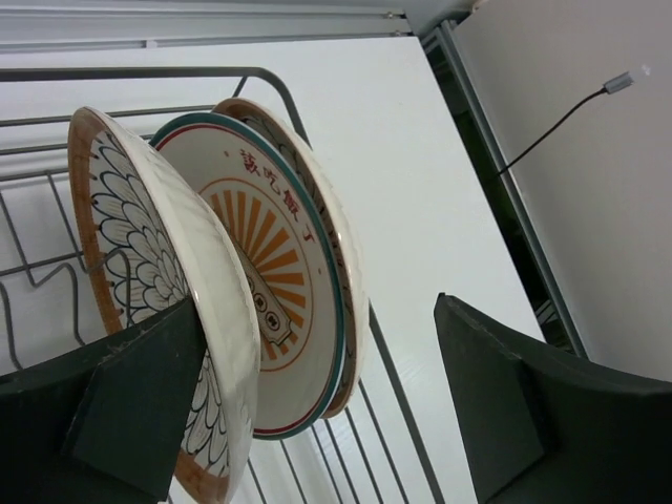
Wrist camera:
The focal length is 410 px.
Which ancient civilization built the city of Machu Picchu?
The Inca civilization built Machu Picchu.

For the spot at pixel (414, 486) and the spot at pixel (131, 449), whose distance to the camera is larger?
The spot at pixel (414, 486).

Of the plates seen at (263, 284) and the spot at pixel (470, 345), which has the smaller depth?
The spot at pixel (470, 345).

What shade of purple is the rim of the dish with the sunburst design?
It's teal, not purple.

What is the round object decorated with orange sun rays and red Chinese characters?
It is a plate.

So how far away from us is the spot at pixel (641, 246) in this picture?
692 mm.

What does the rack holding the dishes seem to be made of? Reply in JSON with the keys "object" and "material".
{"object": "rack", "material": "metal wire"}

